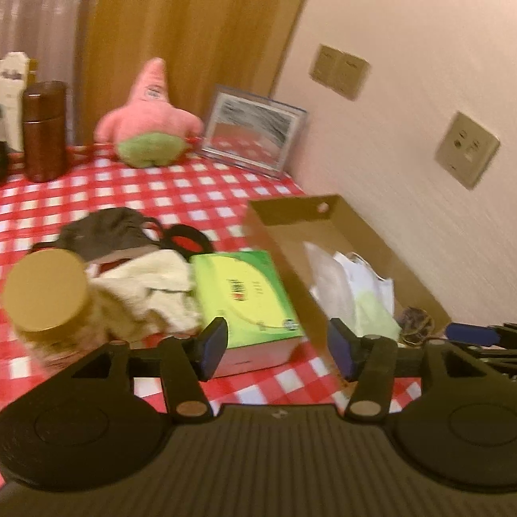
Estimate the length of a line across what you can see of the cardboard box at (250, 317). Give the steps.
Physical span: about 14.5 cm
Endpoints: (235, 252), (262, 368)
Span in the image = sqrt((262 - 235)^2 + (368 - 252)^2) = 119 px
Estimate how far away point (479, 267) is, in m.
0.371
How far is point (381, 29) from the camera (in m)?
0.427
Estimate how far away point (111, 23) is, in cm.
41.7
